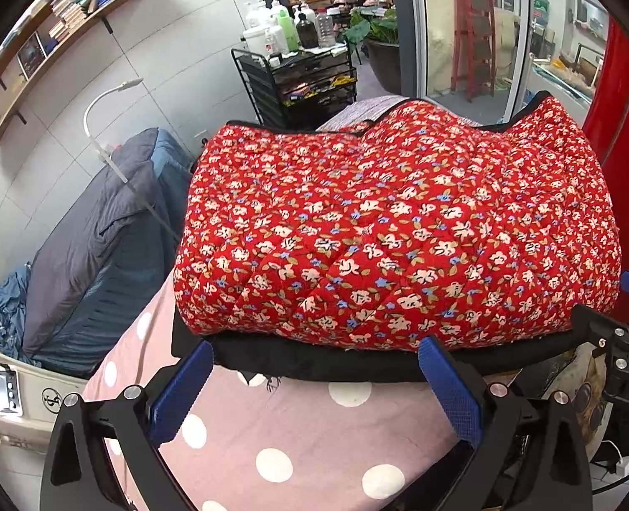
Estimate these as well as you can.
Comparing how far the surface at (454, 109) and the dotted sheet near (283, 434) are from the camera, the farther is the surface at (454, 109).
The range from the camera to the surface at (315, 428) is 353 millimeters.
Relative to the camera, the surface at (533, 262) sits at a depth of 146 millimeters.
The camera sees the surface at (182, 97) at a depth of 1198 millimeters.
The distance of the surface at (533, 262) from the surface at (454, 109) is about 2195 millimeters.
From the viewpoint of this photo, the surface at (190, 240) is 218 millimeters away.
